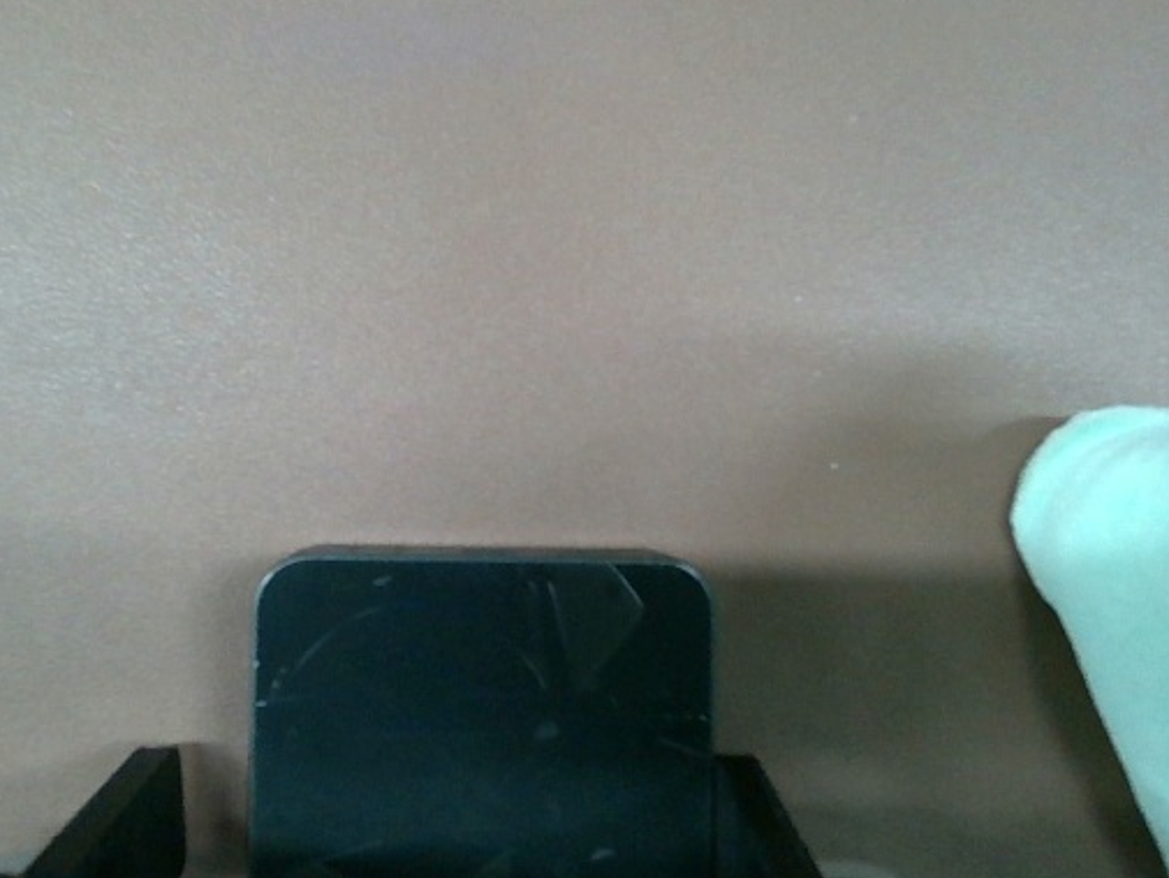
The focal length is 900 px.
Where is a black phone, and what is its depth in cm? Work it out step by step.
Position in the image: (482, 751)
Opposite edges: (253, 777), (711, 777)
Size in the image = 711 - 253 = 458 px
True size ~ 6.7 cm
Distance = focal length * true size / size in the image = 900 * 6.7 / 458 = 13.2 cm
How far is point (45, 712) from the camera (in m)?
0.146
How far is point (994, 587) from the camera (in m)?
0.158
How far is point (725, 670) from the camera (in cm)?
15.4
